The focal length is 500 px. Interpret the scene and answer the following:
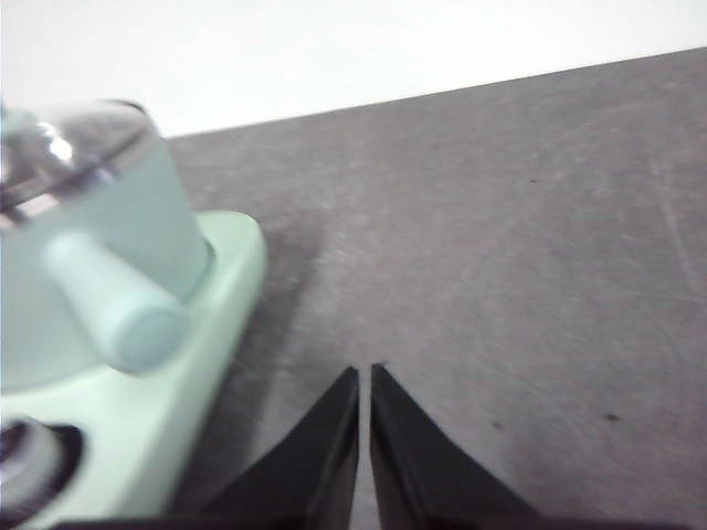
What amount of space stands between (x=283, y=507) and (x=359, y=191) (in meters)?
0.425

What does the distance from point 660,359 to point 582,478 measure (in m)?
0.082

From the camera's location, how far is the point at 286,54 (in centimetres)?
66.8

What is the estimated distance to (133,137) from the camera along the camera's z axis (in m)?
0.250

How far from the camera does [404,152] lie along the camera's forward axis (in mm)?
534

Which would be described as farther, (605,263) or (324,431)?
(605,263)

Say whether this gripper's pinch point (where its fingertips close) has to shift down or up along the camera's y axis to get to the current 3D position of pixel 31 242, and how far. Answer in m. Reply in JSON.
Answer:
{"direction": "up", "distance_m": 0.039}

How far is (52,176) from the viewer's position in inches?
8.70

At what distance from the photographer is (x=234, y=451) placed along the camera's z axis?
261 millimetres

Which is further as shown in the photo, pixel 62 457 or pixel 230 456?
pixel 230 456

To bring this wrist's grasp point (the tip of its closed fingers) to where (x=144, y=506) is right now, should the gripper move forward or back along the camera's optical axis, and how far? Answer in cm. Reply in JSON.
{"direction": "forward", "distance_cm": 7.9}

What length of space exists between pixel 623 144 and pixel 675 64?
0.227 m

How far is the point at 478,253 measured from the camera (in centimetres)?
35.8

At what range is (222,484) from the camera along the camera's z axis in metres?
0.246

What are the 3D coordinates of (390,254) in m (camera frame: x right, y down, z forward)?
(0.022, -0.007, 0.381)

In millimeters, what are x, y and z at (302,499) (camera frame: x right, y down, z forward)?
(-8, 33, 70)

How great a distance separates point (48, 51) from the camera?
699mm

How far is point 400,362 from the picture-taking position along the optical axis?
28.8 cm

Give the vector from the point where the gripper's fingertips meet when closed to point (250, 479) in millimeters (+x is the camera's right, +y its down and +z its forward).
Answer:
(-18, 3, -48)

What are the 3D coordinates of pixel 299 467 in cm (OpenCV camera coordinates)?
(-1.0, 3.2, 7.7)

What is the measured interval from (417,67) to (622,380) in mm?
522

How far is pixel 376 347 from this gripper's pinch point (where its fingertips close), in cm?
18.0

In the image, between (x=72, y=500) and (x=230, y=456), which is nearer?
(x=72, y=500)

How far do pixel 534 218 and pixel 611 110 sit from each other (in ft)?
0.709

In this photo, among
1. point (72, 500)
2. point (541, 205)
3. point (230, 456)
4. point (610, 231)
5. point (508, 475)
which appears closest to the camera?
point (72, 500)

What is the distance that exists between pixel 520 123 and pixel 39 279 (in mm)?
469

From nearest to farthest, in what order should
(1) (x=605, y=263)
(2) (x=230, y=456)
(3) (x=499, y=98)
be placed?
(2) (x=230, y=456), (1) (x=605, y=263), (3) (x=499, y=98)
